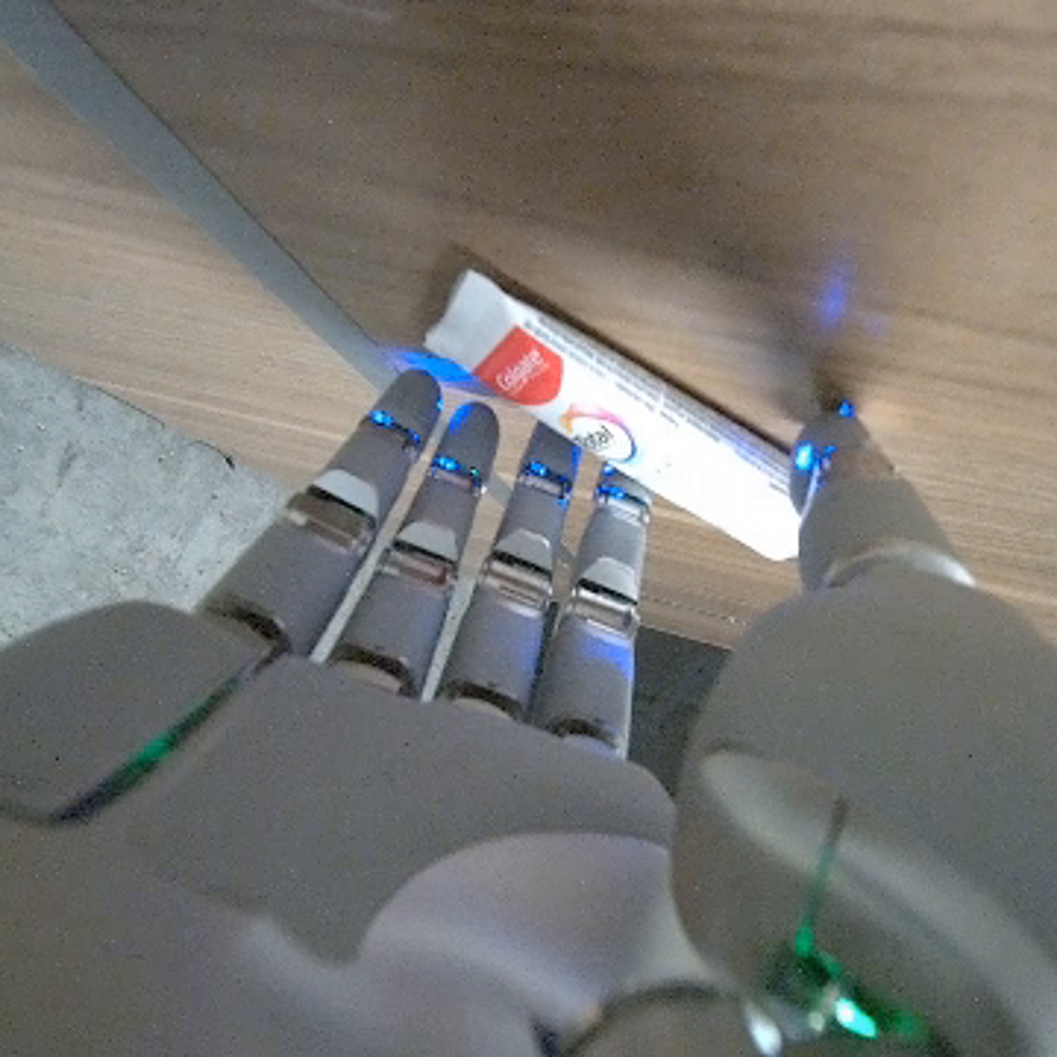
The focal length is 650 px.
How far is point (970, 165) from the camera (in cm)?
7.8
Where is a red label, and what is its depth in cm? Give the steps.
Position in the image: (521, 368)
Opposite edges: (496, 350), (555, 393)
Apparent size = sqrt((555 - 496)**2 + (393 - 350)**2) = 73 px
Actual size ~ 1.5 cm
Distance = focal length * actual size / apparent size = 650 * 1.5 / 73 = 13.4 cm
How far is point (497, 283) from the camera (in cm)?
13.2
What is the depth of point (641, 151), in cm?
9.0
